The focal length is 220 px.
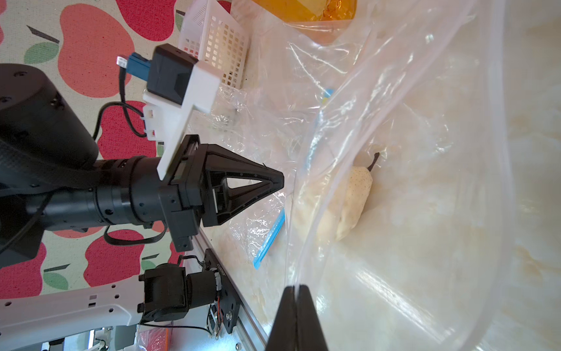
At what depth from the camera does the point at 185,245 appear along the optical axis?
0.18m

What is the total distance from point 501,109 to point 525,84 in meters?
0.02

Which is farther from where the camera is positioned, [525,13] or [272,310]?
[272,310]

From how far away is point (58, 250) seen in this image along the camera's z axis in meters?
0.59

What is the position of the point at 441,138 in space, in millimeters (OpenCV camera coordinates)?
(131, -28, 169)

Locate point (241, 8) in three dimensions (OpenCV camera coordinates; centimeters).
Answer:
(-9.6, -38.9, 55.2)

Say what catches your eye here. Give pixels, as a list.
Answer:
- zip-top bag (401,87)

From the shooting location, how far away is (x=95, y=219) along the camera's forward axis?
0.580 ft

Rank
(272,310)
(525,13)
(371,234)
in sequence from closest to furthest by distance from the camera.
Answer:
1. (525,13)
2. (371,234)
3. (272,310)

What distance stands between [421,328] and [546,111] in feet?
0.55

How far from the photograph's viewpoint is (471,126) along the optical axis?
154 millimetres

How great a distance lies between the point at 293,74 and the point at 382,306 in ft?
1.01

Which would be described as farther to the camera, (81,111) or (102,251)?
(102,251)

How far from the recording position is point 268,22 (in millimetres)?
428

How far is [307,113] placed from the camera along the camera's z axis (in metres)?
0.31

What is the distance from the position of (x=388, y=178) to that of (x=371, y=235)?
55 millimetres

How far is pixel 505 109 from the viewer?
0.14m

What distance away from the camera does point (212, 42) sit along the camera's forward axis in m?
0.43
